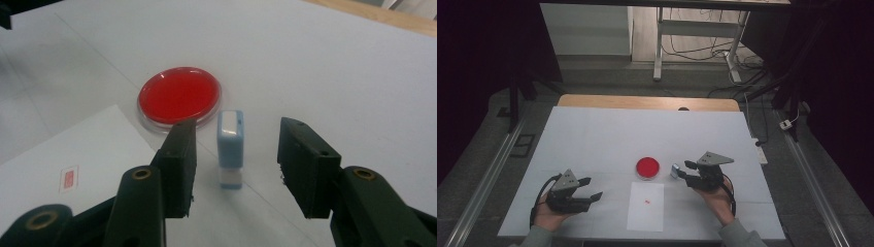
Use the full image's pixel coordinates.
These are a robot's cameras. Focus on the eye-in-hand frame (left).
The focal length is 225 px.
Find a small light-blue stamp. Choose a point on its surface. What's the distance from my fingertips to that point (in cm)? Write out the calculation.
Where the fingertips would meet: pixel (235, 136), depth ≈ 11.2 cm
Small light-blue stamp: pixel (230, 148), depth ≈ 12.5 cm
Ahead = object depth − fingertip depth = 12.5 − 11.2 = 1.3 cm
Right of the fingertips ≈ -0.2 cm
Down from the fingertips ≈ 0.8 cm
Straight-line distance = √(ahead² + right² + down²) = √(1.3² + (-0.2)² + 0.8²) = 1.5 cm
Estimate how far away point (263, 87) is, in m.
0.232
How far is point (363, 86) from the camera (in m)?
0.223
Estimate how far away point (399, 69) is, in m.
0.237
